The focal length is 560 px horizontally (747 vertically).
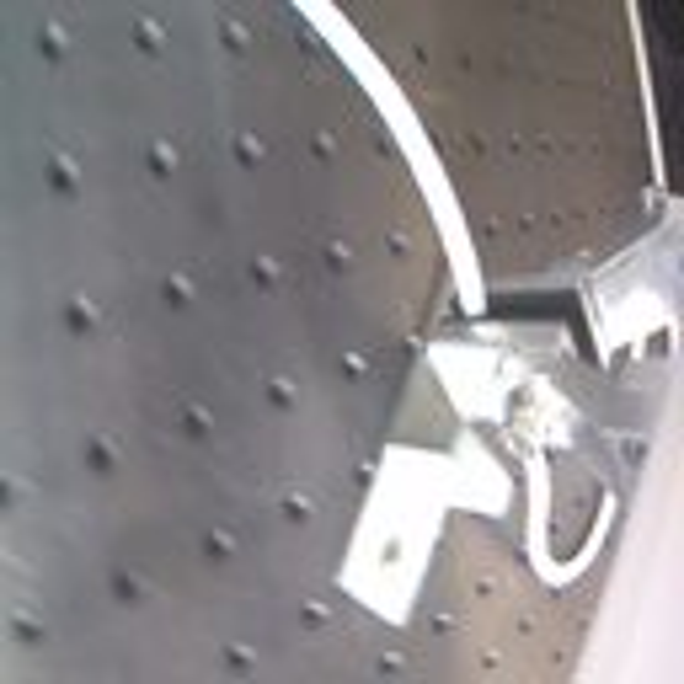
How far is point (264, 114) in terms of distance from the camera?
0.150 meters

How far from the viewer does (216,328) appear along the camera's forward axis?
140 millimetres

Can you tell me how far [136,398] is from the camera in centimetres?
12.7

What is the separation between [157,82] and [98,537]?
3.33 inches

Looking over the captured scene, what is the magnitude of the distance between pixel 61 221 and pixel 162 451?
48mm

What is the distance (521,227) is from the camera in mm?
219

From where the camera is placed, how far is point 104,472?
0.399 ft

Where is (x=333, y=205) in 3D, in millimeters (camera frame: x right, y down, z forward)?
(-1, -30, 163)

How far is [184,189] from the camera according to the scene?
13.6 centimetres

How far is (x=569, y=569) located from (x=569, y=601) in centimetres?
1.5

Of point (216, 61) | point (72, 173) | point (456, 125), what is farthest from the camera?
point (456, 125)

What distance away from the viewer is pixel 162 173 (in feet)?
0.433

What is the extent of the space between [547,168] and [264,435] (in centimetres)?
16.1

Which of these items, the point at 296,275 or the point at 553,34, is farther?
the point at 553,34

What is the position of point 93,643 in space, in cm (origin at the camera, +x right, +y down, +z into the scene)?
(-5.8, 5.4, 11.8)

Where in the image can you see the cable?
(403, 146)

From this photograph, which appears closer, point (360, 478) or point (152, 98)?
point (152, 98)

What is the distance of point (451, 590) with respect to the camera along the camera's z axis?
0.623ft
